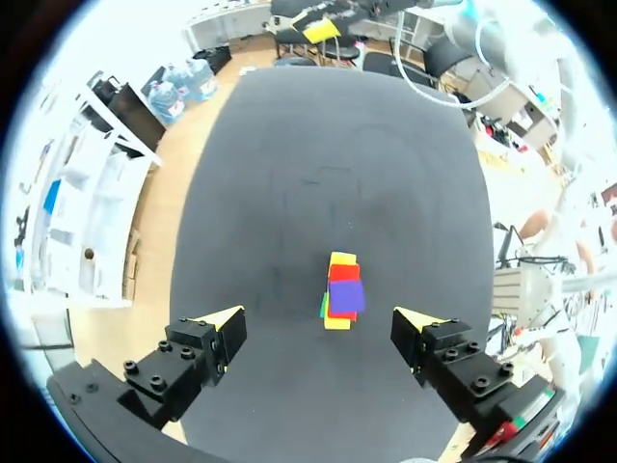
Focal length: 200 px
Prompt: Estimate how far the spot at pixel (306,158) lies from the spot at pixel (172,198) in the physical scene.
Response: 1.269 metres

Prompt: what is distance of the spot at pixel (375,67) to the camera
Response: 0.903 metres

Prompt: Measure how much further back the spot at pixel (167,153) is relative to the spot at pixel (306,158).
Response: 0.847 metres

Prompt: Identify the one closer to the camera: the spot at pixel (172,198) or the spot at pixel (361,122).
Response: the spot at pixel (361,122)

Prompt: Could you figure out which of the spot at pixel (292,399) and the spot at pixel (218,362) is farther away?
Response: the spot at pixel (292,399)

